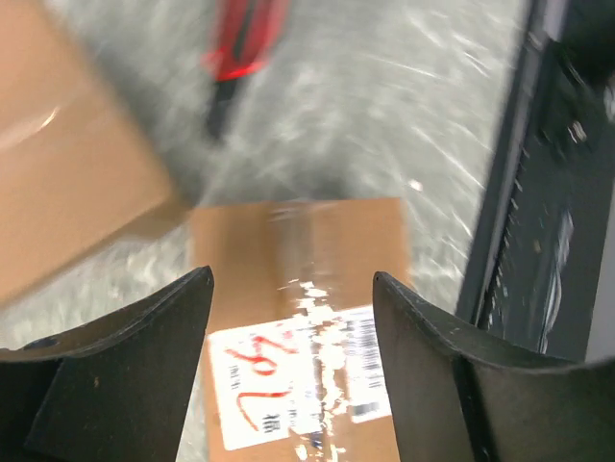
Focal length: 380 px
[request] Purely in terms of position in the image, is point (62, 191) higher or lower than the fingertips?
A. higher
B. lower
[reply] A.
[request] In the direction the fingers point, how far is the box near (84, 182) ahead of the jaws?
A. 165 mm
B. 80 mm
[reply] B.
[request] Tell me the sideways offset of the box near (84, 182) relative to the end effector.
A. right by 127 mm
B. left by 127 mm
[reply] B.
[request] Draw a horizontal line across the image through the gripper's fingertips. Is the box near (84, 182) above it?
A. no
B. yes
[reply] B.
